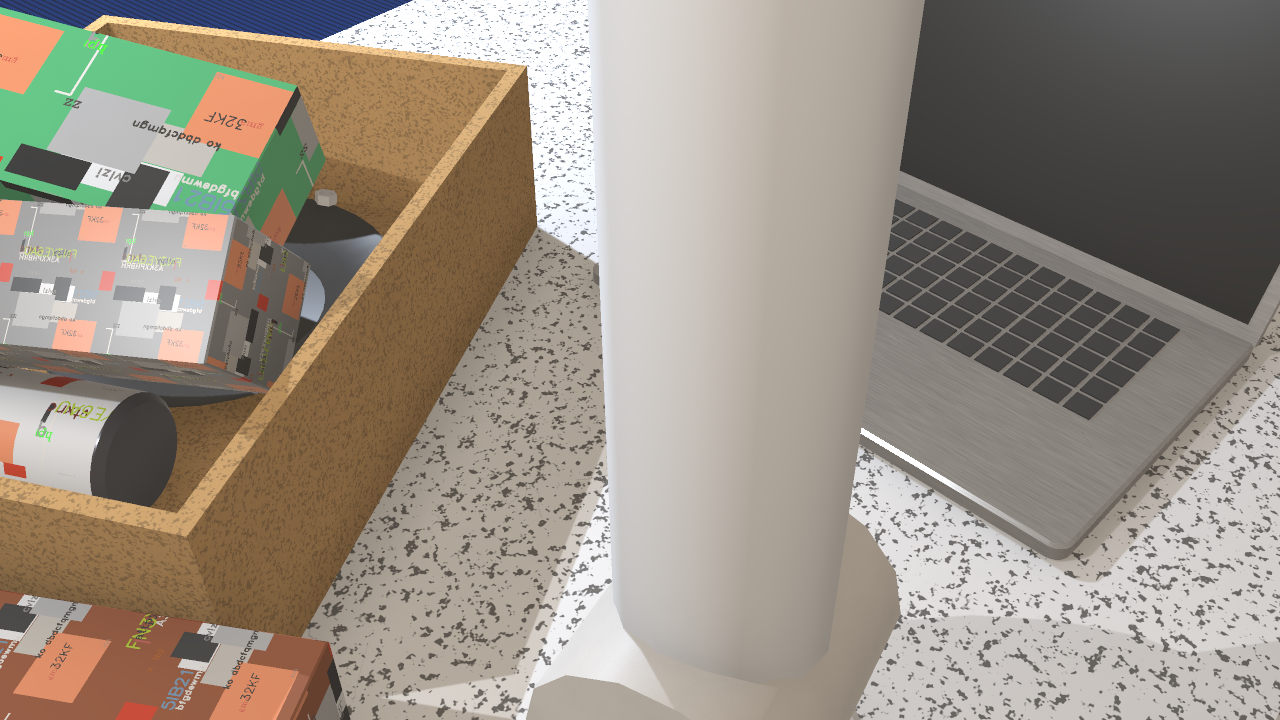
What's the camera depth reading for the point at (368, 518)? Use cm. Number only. 60.0
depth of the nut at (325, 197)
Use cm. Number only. 77.9
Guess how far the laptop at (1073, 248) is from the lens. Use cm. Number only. 75.4
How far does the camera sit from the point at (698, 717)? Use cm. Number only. 35.2
